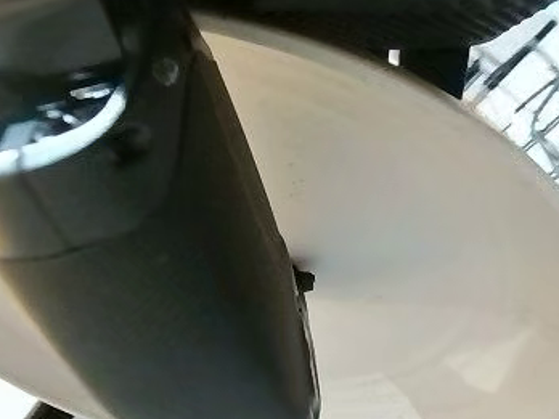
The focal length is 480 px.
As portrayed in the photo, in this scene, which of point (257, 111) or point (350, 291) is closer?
point (257, 111)

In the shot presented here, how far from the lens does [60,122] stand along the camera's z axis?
2.12 inches

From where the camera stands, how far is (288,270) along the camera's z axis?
0.087 meters

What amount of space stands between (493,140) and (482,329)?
0.086 m

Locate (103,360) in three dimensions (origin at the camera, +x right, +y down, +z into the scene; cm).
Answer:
(-2.5, 2.2, 7.0)

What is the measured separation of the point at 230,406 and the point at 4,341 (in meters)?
0.141

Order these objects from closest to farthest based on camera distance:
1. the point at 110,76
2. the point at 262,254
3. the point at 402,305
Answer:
1. the point at 110,76
2. the point at 262,254
3. the point at 402,305

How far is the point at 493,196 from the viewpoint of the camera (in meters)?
0.098

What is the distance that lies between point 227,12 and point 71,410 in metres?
0.204

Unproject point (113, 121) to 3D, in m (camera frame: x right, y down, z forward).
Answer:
(-0.017, -0.009, 0.051)

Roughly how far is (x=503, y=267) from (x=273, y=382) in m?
0.072

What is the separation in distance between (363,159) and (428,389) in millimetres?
110

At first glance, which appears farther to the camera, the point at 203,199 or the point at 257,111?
the point at 257,111

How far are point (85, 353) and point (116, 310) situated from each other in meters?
0.012

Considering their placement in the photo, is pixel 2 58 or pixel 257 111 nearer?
pixel 2 58

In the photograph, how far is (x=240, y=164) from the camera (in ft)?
0.217

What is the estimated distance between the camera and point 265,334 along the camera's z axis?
0.247ft

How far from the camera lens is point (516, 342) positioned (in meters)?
0.142

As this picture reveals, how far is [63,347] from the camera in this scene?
7.0 cm

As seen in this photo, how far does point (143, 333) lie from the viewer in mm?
66

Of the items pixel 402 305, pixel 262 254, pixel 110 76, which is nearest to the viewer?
pixel 110 76

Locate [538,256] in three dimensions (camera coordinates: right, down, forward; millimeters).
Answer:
(59, 11, 107)

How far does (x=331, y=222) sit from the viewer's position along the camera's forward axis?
0.446 ft
